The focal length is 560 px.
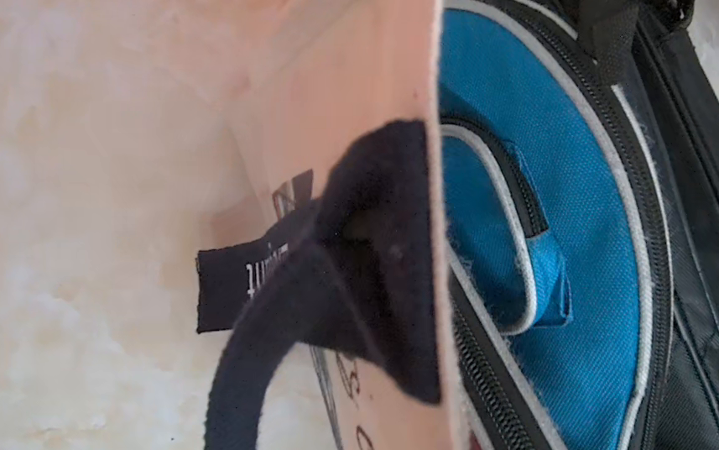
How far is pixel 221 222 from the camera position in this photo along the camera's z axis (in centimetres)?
32.4

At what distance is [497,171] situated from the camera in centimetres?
16.5

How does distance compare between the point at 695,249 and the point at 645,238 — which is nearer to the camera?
the point at 645,238

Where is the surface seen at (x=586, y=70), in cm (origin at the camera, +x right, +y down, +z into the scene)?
(6.6, -4.2, 15.4)

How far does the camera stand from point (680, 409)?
190 mm

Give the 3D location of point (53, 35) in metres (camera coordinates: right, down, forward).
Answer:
(-0.155, -0.093, 0.314)

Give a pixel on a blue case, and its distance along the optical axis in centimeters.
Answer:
(535,162), 16.5 centimeters

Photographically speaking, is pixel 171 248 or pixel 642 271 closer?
pixel 642 271

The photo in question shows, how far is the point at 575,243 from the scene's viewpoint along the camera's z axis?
16.3 centimetres

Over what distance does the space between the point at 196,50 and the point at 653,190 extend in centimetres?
26.2

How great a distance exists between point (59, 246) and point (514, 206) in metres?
0.238

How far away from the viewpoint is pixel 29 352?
302 mm

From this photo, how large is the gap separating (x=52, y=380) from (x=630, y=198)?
27.7 centimetres

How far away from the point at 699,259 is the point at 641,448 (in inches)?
2.75

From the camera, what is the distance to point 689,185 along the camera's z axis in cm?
18.7

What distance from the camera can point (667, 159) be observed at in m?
0.185

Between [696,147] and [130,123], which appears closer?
[696,147]

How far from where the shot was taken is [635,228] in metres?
0.151
